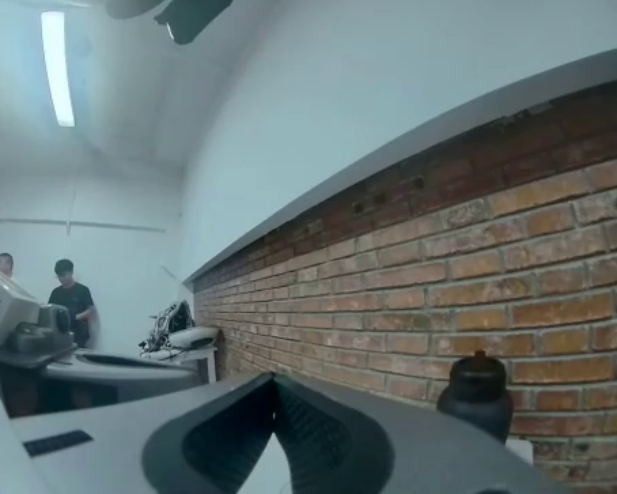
Operator: Estimate depth: the spot at pixel (118, 189).
Robot: Approximately 191.7 centimeters
Operator: Estimate depth: the spot at pixel (439, 370).
Robot: Approximately 39.7 centimeters
Operator: Estimate depth: the spot at pixel (409, 354).
Robot: Approximately 46.1 centimeters
Operator: Estimate depth: the spot at pixel (347, 374).
Robot: Approximately 57.6 centimeters
Operator: Estimate depth: the spot at pixel (159, 285).
Robot: Approximately 202.1 centimeters
Operator: Estimate depth: the spot at pixel (450, 251).
Robot: Approximately 44.0 centimeters
Operator: Depth to the spot at pixel (354, 248), please.
Robot: Approximately 64.6 centimeters
Operator: So how far is the spot at pixel (439, 370) from the spot at pixel (347, 374)?
Robot: Approximately 28.7 centimeters
